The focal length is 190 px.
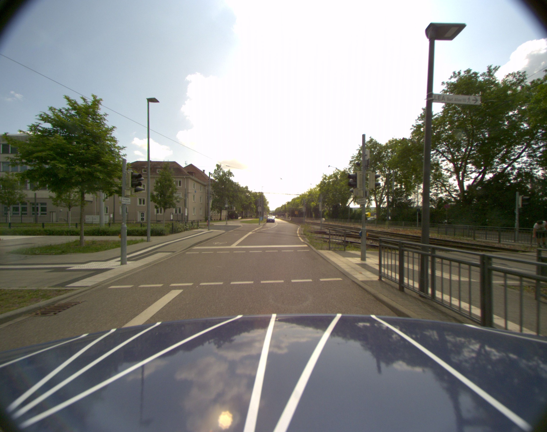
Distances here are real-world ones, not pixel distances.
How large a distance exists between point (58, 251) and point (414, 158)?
36309 mm

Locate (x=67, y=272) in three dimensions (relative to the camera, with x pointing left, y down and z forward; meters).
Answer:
(6.51, 1.69, 6.02)

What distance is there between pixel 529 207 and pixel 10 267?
3665 cm

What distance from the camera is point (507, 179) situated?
74.7ft

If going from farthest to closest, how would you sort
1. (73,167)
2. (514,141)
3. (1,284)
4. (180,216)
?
(180,216), (514,141), (73,167), (1,284)

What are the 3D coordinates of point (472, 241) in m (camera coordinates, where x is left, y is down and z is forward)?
(-11.76, 1.41, 11.42)

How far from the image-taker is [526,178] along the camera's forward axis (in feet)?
62.6

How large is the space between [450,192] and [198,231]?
33247 mm

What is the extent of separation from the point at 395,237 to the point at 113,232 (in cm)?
2018

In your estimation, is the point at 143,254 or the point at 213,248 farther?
the point at 213,248

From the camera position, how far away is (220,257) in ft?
26.2

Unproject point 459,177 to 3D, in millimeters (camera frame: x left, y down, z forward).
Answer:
(-24646, -5457, 25626)

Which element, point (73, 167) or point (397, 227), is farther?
point (397, 227)

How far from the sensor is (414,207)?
33.7 metres

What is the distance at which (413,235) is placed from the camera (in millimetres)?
13147

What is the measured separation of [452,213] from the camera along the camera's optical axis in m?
27.1

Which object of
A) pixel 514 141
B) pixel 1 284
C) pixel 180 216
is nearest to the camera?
pixel 1 284

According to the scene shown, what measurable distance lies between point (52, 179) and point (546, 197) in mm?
37305

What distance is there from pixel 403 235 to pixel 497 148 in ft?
69.0

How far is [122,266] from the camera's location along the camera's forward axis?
6.36m

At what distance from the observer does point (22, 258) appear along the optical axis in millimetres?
7977

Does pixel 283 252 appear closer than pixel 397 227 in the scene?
Yes

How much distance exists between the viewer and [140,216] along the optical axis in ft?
136
